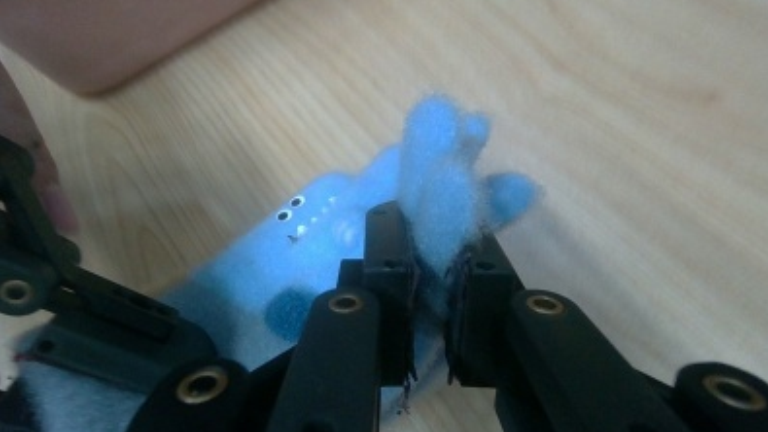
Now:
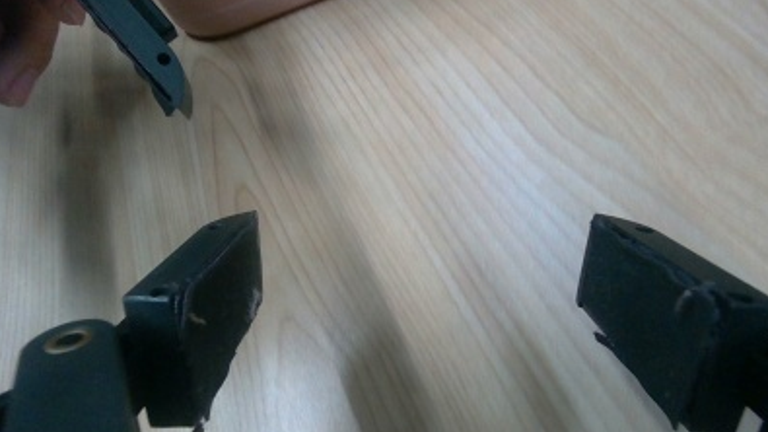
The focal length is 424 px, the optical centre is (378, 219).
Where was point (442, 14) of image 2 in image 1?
[297, 43]
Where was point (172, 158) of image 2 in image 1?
[79, 213]
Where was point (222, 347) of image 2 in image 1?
on the gripper
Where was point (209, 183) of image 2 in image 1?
[114, 229]
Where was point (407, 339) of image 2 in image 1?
hidden
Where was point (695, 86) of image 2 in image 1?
[498, 77]
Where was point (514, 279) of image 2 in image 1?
hidden
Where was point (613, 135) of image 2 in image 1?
hidden
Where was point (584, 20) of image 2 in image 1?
[412, 31]
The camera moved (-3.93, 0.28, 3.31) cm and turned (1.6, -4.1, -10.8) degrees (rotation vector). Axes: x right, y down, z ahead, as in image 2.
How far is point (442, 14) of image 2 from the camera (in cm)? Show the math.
Match in image 1: (297, 43)
Lens distortion: small
Without the rotation = (297, 43) rotated by (-1.6, 4.1, 10.8) degrees = (361, 49)
Parallax in x = 361 − 442 = -81 px
Pixels from centre = 361 − 378 = -17 px
Depth = (focal length × move right − pixels from centre × move ahead) / parallax = (424 × (-3.93) − (-17) × 3.31) / (-81) = (-1666.32 − (-56.27)) / (-81) = -1610.05 / (-81) = 19.9 cm
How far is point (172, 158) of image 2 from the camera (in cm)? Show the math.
Match in image 1: (79, 213)
Lens distortion: small
Without the rotation = (79, 213) rotated by (-1.6, 4.1, 10.8) degrees = (128, 174)
Parallax in x = 128 − 172 = -44 px
Pixels from centre = 128 − 378 = -250 px
Depth = (focal length × move right − pixels from centre × move ahead) / parallax = (424 × (-3.93) − (-250) × 3.31) / (-44) = (-1666.32 − (-827.5)) / (-44) = -838.82 / (-44) = 19.1 cm
